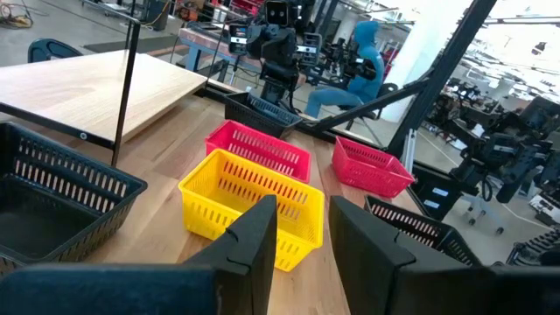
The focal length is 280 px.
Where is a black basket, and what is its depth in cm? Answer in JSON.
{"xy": [68, 196], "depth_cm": 27.4}
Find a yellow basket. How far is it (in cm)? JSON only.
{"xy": [228, 183], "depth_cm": 38.2}
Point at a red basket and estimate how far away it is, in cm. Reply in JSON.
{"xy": [370, 170], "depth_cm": 53.1}
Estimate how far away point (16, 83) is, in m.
0.348
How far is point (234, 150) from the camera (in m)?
0.485
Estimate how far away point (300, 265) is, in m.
0.324
